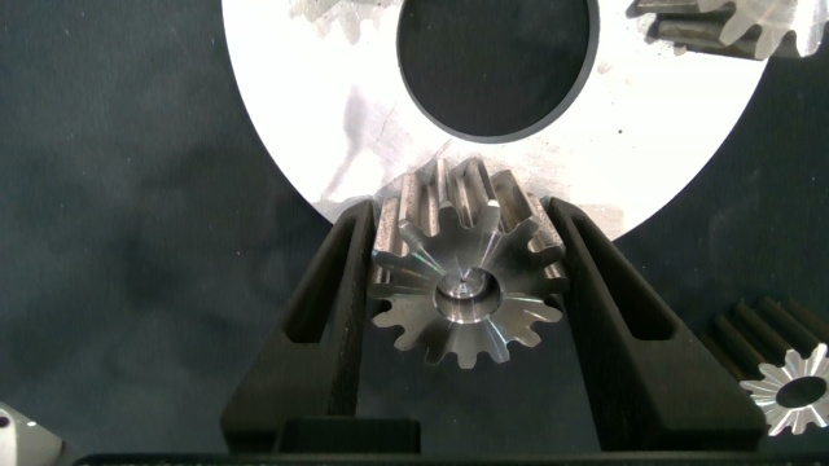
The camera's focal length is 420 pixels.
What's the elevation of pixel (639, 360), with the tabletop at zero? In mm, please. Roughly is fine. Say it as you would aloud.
Sixty-eight millimetres
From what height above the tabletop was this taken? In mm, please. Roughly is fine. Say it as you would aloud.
One hundred twenty-three millimetres
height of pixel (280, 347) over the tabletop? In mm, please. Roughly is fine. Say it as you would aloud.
Sixty-seven millimetres
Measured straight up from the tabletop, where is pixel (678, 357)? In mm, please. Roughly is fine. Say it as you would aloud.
Sixty-eight millimetres
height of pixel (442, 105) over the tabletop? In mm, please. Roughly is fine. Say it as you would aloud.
Zero millimetres
